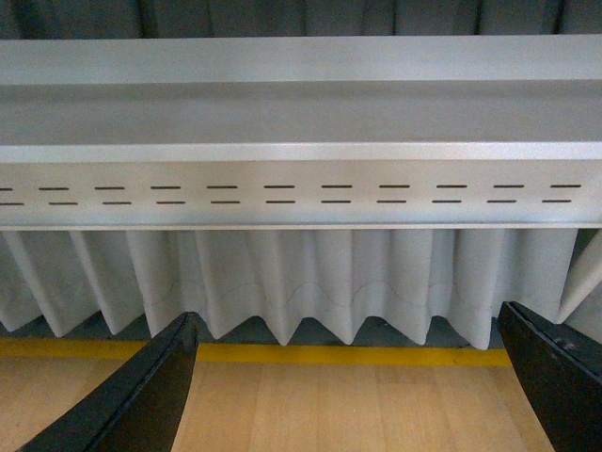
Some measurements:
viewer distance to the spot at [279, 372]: 29.8 inches.
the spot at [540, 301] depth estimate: 28.3 inches.
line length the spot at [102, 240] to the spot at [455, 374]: 30.0 inches.
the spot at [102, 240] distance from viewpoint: 29.8 inches.
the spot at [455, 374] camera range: 29.4 inches.
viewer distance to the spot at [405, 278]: 29.3 inches.
